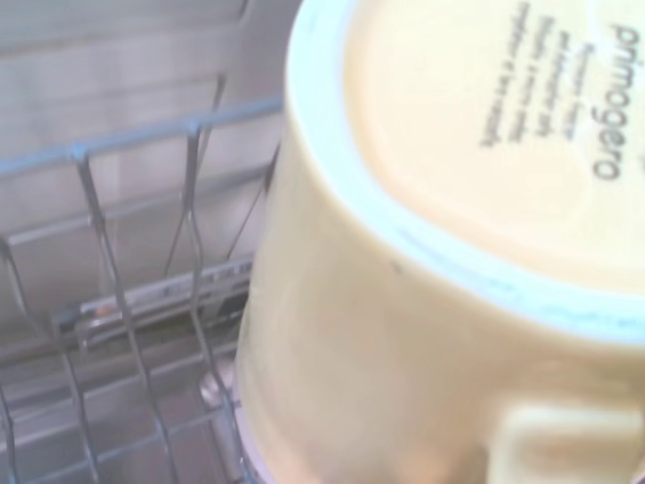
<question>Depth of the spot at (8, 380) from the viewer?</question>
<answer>556 mm.</answer>
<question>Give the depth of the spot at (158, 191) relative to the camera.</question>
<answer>443 mm.</answer>
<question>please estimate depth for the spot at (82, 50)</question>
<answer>285 mm.</answer>
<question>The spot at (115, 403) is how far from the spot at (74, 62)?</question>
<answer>376 mm.</answer>
